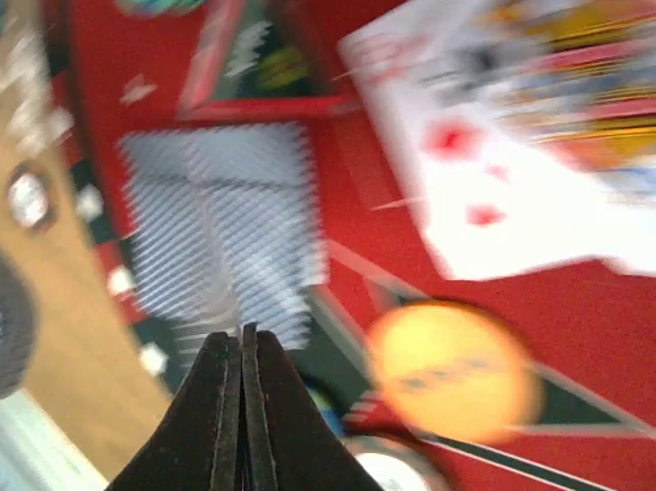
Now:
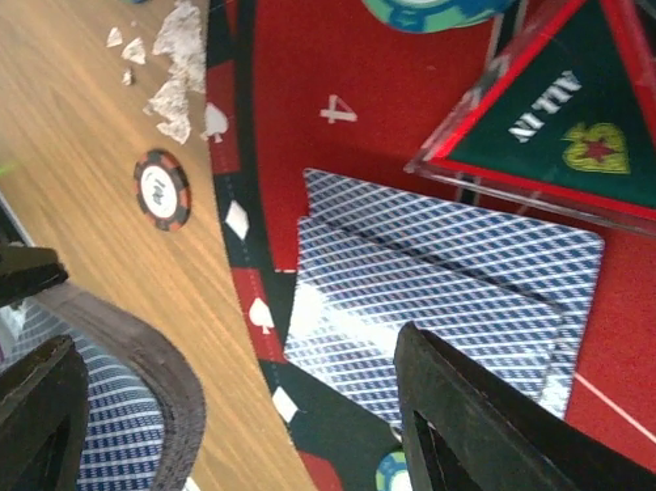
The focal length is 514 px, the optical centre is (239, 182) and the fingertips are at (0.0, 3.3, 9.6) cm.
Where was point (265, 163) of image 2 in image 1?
[99, 144]
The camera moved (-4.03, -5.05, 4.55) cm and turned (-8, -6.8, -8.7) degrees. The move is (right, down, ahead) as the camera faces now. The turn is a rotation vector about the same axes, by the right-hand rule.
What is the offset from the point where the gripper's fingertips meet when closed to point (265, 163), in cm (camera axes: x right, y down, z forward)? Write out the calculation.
In image 1: (99, 144)
Lens distortion: small
Corrected for the turn = (99, 144) rotated by (8, 6.8, 8.7) degrees = (173, 56)
Shift in y = 56 - 163 = -107 px
Pixels from centre = 56 - 182 = -126 px
Depth = (focal length * move down - pixels from centre * move ahead) / shift = (514 * (-5.05) - (-126) * 4.55) / (-107) = (-2595.7 - (-573.3)) / (-107) = -2022.4 / (-107) = 18.9 cm
Right of the camera = (x - centre x) * depth / focal length = (265 - 239) * 18.9 / 514 = 1.0 cm
Down from the camera = (y - centre y) * depth / focal length = (163 - 182) * 18.9 / 514 = -0.7 cm
Offset = (right, down, depth) - fingertips = (1.0, -0.7, 18.9) - (0.0, 3.3, 9.6) = (1.0, -4.0, 9.3) cm
Would closing now pinch that exact spot? no
